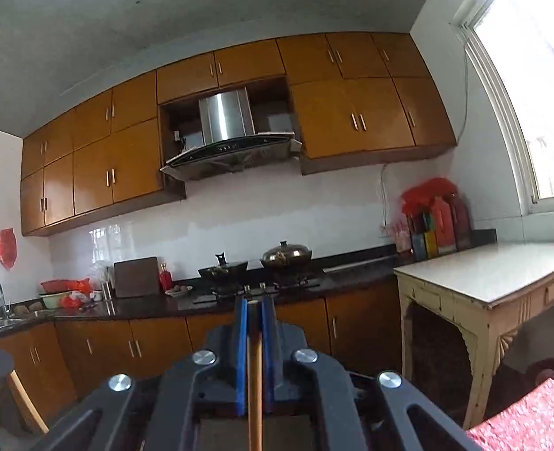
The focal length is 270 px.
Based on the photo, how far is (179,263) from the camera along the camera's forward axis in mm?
1924

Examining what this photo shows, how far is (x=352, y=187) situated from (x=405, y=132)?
57.2cm

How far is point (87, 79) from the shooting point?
66.41 inches

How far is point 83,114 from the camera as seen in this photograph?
165.2cm

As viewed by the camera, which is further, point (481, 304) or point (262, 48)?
point (262, 48)

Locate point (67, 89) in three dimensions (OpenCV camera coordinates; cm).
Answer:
(-184.7, -127.4, 168.8)

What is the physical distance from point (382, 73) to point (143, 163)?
5.688 feet

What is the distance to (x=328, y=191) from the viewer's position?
6.290 feet

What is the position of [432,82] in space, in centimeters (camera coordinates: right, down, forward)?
(117.0, -105.8, 156.4)

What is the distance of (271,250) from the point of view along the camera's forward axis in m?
1.595

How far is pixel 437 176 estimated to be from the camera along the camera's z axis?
1.888m

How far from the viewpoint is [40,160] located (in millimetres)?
1657

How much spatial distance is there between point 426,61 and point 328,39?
0.764 meters

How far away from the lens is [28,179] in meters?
1.655

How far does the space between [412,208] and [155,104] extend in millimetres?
1932

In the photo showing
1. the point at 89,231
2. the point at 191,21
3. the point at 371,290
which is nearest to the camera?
the point at 371,290

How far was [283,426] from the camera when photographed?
3.912 ft

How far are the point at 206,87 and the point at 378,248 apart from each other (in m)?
1.636

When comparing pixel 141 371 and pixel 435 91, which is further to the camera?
pixel 435 91

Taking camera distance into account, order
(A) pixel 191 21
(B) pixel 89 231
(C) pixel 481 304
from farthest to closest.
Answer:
(B) pixel 89 231 > (A) pixel 191 21 > (C) pixel 481 304

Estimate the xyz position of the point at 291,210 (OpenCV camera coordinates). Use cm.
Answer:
(10.5, -10.5, 191.8)

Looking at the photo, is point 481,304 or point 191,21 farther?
point 191,21

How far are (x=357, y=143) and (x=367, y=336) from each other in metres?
1.107
